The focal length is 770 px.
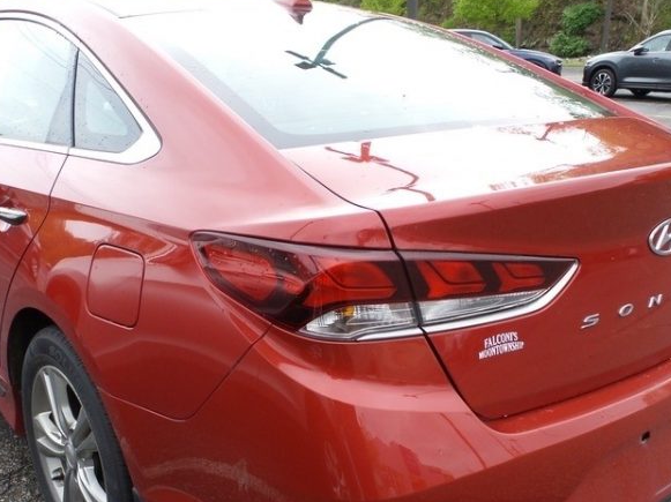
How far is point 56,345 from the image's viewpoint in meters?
1.98

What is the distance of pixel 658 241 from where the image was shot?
165 cm

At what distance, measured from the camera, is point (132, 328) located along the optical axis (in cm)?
166

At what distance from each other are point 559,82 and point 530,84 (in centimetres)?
24

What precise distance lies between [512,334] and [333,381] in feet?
1.17

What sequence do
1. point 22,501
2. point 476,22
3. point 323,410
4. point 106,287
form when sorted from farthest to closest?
point 476,22 > point 22,501 > point 106,287 > point 323,410

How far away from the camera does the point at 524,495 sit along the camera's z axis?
144 centimetres

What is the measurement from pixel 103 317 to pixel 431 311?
0.79 m

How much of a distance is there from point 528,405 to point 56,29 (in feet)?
5.85

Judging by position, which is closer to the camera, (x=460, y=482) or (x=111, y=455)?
(x=460, y=482)

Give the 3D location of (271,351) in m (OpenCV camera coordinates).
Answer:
(-0.12, 0.18, 1.40)

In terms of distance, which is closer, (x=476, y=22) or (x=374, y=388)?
(x=374, y=388)

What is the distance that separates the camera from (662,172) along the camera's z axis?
5.50 feet

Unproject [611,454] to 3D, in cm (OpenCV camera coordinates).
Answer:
(56, 42, 157)

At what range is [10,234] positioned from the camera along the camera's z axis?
2168mm

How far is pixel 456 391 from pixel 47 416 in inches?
53.5

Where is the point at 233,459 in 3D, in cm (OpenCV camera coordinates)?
(-20, 41, 149)

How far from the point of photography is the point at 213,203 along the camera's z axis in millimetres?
1578

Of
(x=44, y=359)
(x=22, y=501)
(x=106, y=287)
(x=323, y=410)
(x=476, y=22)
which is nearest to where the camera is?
(x=323, y=410)

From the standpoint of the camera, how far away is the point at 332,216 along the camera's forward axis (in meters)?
1.41

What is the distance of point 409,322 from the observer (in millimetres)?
1385

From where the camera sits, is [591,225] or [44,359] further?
[44,359]

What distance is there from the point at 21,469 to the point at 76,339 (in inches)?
43.8
